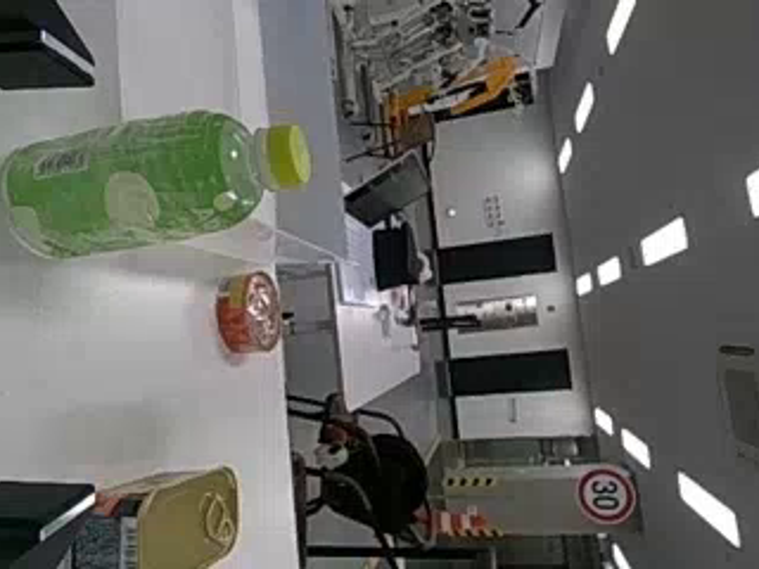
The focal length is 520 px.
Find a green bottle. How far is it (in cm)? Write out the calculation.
Position in the image: (141, 183)
Edge pixels: (147, 122), (166, 241)
Size in the image = sqrt((166 - 147)**2 + (241 - 122)**2) = 121 px
True size ~ 5.9 cm
Depth = focal length * true size / size in the image = 520 * 5.9 / 121 = 25.4 cm
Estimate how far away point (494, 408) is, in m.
8.153
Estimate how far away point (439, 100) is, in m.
5.781
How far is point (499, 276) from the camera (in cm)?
806.3
